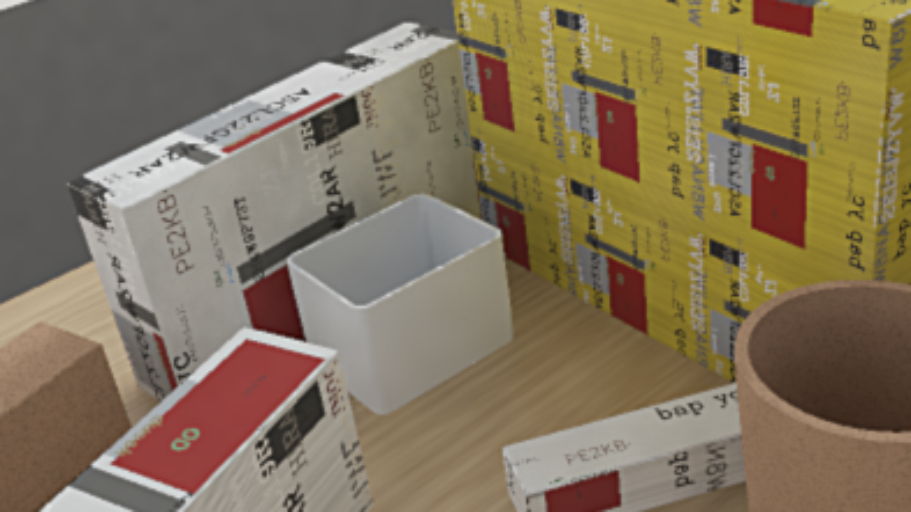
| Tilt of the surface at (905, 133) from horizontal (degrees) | 90 |
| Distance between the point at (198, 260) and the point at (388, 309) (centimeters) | 8.5 |
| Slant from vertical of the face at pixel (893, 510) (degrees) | 4 |
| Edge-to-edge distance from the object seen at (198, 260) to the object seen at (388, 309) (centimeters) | 0.7 |
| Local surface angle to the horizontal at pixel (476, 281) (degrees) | 90 |
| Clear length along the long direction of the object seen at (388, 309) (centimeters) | 7.7 |
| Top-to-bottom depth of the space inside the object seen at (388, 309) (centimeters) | 5.5 |
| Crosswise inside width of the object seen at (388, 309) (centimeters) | 6.0 |
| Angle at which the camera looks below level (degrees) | 31 |
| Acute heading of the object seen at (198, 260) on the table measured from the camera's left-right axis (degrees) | 46 |
